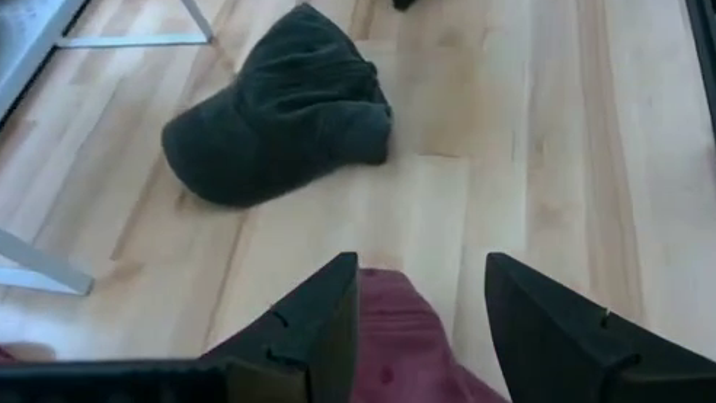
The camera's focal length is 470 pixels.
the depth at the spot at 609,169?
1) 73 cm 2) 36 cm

2)

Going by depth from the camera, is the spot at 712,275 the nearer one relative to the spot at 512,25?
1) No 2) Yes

2)

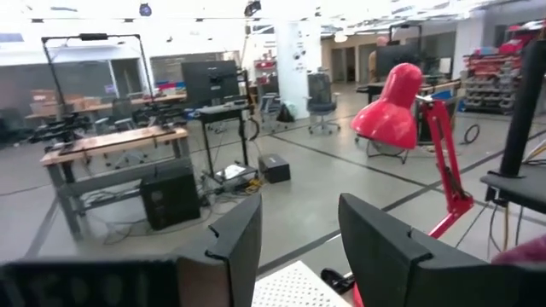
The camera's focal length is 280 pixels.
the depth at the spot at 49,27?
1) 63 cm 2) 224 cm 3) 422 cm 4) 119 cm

3)

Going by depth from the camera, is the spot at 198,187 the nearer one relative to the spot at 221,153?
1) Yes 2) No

1)

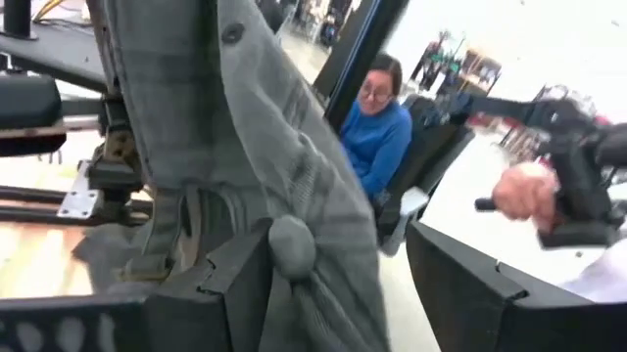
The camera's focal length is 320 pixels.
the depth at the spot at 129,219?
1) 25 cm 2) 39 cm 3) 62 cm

3)

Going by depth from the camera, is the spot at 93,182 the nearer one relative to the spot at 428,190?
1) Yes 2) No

1)

